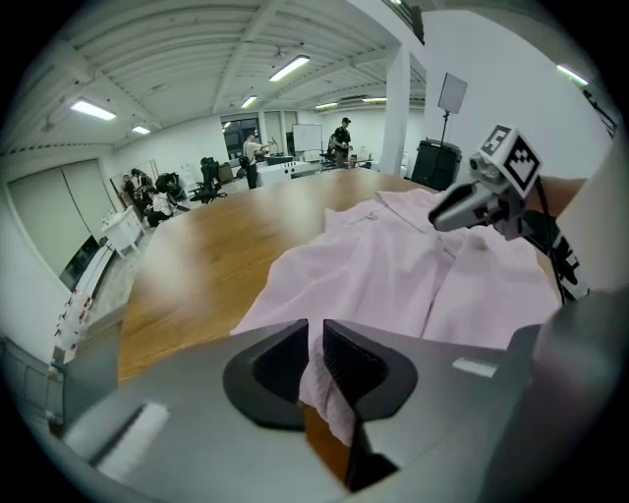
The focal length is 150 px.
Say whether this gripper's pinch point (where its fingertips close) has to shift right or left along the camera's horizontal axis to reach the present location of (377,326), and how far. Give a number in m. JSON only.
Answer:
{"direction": "right", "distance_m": 0.056}

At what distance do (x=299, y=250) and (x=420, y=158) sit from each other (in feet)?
7.651

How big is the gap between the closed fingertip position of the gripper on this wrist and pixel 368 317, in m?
0.058

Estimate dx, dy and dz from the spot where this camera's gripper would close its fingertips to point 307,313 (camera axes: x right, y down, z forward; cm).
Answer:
(-1.3, 1.2, 3.2)

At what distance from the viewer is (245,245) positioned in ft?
0.846

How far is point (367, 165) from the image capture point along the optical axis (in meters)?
1.709

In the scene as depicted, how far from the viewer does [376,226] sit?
0.284 metres

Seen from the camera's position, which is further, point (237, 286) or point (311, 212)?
point (311, 212)

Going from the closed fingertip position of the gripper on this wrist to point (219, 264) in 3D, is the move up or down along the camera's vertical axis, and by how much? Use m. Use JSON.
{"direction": "up", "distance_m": 0.027}

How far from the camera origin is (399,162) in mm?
1793

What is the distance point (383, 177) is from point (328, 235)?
57.9 centimetres

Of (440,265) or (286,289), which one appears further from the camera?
(440,265)

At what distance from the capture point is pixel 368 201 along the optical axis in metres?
0.372

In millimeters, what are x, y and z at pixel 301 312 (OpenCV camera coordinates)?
(-11, 65, 143)

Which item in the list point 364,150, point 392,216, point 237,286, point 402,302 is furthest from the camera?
point 364,150

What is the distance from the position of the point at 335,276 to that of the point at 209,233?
29.6 centimetres

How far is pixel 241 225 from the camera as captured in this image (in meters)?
0.314

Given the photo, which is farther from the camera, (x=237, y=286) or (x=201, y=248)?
(x=201, y=248)

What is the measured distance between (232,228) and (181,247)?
0.410ft

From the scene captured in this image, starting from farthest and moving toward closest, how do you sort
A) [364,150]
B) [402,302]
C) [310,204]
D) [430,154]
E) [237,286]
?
[364,150] → [430,154] → [310,204] → [237,286] → [402,302]

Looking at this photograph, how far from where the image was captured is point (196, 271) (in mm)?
209

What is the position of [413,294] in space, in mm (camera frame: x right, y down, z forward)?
(121, 55, 154)

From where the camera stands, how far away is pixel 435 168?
1339 millimetres

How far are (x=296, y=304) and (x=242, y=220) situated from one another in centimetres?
26.8

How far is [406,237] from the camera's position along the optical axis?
253mm

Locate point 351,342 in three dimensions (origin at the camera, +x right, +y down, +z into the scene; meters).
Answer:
(0.022, 0.053, 0.074)

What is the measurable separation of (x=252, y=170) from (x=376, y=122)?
15.482ft
